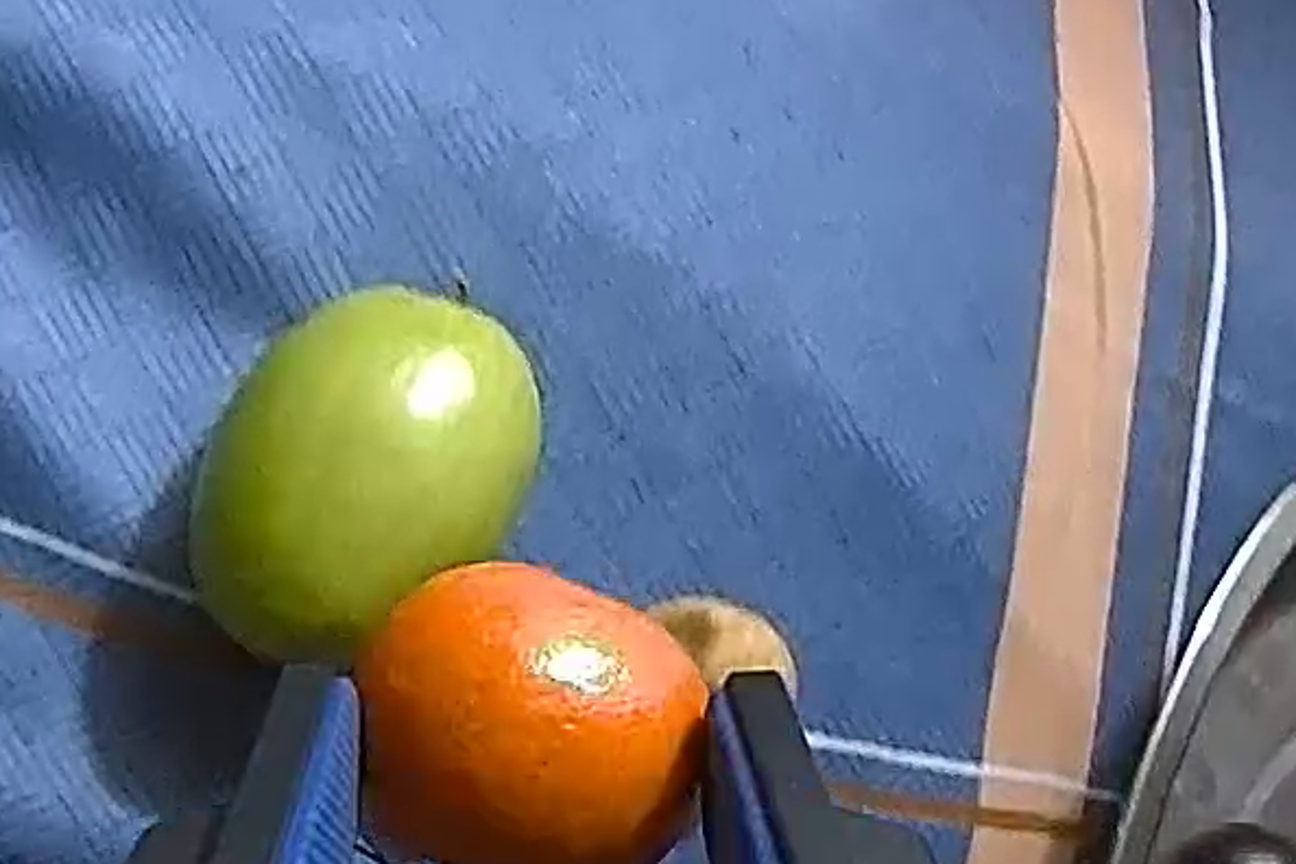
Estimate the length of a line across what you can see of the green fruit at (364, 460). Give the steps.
Actual size ≈ 5.0 cm
Endpoints: (195, 582), (522, 348)
Size in the image = √((522 - 195)² + (582 - 348)²) = 402 px
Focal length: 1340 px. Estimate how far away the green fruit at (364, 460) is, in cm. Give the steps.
Distance from the camera = focal length × actual size / size in the image = 1340 × 5.0 / 402 = 16.7 cm
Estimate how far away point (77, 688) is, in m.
0.17
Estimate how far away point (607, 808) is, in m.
0.12
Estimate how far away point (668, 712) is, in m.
0.12
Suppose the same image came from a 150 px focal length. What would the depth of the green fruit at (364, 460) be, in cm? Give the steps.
Distance from the camera = focal length × actual size / size in the image = 150 × 5.0 / 402 = 1.9 cm
